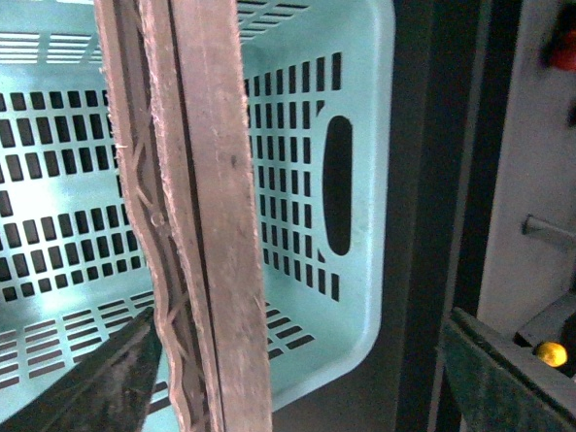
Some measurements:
the basket at (44, 235) camera range	0.321m.
the basket at (44, 235) L/R	Left.
